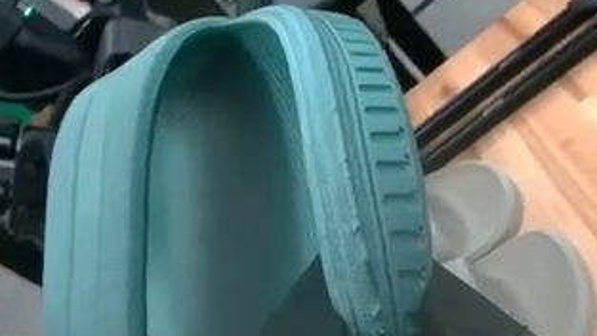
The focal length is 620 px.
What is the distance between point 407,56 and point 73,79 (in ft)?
4.034

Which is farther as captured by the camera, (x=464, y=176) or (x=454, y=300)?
(x=464, y=176)

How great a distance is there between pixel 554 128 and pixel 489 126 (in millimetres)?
87

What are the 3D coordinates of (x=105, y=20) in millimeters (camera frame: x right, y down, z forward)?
(-131, -101, 427)

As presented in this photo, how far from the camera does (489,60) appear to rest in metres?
0.822

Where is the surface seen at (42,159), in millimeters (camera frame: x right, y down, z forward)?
(-129, -4, 317)

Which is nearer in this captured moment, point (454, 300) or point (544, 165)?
point (454, 300)

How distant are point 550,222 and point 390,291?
1.853 ft

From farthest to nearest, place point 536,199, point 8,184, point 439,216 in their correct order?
point 536,199, point 439,216, point 8,184

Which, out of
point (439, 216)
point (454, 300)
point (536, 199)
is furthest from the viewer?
point (536, 199)

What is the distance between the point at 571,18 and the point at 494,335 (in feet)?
2.449

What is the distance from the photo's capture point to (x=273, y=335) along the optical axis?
0.245 feet

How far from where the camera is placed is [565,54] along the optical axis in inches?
27.83

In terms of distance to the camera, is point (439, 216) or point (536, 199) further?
point (536, 199)

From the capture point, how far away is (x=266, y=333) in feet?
0.248

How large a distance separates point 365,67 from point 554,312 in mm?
302

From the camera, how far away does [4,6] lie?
0.373m

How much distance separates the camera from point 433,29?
275.0 centimetres

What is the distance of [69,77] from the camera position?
0.397m

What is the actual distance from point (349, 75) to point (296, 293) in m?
0.035

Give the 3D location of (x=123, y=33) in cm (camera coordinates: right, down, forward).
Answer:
(-10.0, -7.7, 35.8)

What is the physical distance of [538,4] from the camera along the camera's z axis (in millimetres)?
816

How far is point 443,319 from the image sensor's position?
0.079 meters
